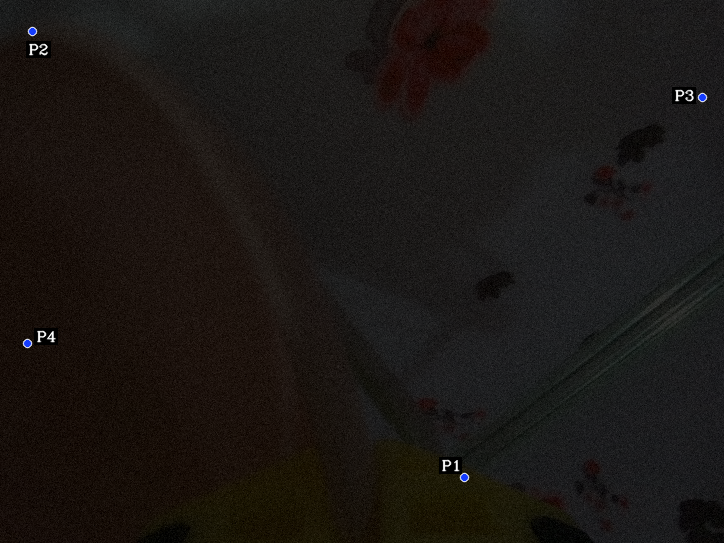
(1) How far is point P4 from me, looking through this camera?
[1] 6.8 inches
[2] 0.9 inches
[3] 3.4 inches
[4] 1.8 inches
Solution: 1
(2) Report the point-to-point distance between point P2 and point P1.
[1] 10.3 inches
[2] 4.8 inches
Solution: 2
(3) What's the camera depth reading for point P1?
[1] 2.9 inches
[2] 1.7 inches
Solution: 1
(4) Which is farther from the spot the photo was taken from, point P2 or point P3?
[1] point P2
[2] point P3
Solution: 2
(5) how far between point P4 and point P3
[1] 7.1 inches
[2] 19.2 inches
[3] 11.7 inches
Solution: 2
